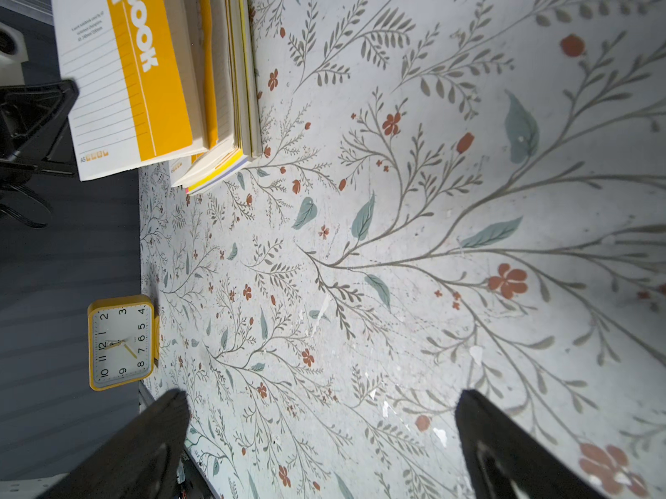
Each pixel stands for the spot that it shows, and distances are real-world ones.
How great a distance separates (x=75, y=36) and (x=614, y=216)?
402mm

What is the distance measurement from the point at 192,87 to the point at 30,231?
21.71 inches

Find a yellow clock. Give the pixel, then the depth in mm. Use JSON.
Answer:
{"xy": [121, 341], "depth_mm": 503}

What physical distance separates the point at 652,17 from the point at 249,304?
31.8cm

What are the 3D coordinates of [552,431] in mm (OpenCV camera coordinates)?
(99, 77, 131)

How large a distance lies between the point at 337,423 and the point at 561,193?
0.202 meters

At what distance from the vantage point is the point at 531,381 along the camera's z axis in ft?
0.445

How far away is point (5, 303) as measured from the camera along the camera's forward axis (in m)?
0.501

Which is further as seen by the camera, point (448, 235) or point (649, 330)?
point (448, 235)

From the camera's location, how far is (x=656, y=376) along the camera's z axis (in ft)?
0.359

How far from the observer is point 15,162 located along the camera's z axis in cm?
25.3

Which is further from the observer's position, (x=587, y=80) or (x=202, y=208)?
(x=202, y=208)

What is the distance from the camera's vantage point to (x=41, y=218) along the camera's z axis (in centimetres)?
52.7

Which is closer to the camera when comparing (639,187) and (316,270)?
(639,187)

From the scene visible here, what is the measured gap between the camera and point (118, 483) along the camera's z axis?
6.4 cm

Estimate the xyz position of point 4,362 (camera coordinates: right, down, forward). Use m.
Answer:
(-0.616, 0.198, 0.507)

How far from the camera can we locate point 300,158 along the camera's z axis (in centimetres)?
24.0

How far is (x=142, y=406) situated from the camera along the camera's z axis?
2.112 feet
